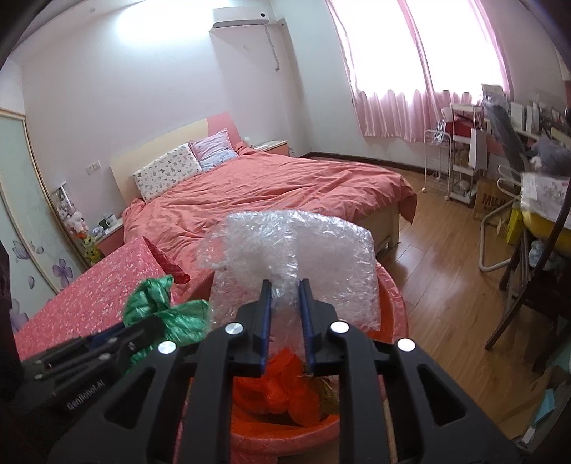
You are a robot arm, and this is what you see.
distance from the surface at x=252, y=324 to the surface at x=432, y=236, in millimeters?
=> About 1521 millimeters, straight-line.
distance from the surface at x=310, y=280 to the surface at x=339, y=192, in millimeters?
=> About 855 millimeters, straight-line.
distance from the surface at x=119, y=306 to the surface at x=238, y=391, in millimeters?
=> About 235 millimeters, straight-line.
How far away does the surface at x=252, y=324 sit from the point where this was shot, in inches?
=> Depth: 3.3 inches.
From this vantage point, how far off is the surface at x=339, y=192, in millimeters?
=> 926 millimeters from the camera.
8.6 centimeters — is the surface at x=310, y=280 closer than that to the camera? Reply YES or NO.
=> NO
